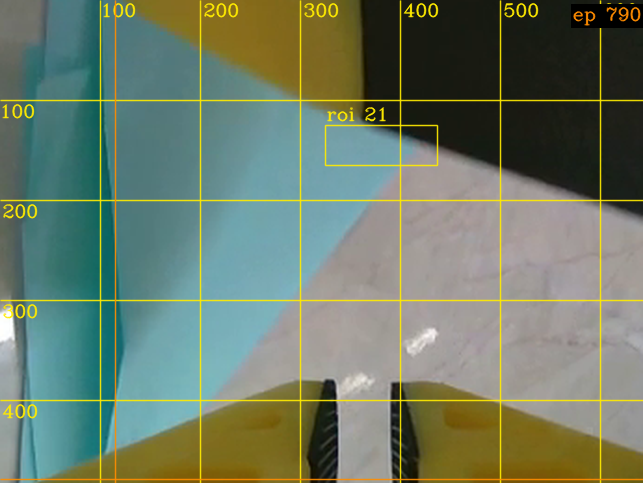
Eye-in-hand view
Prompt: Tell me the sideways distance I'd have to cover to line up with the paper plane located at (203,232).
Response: About 1.0 inches to the left.

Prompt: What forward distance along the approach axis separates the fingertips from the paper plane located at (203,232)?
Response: It's 1.4 inches.

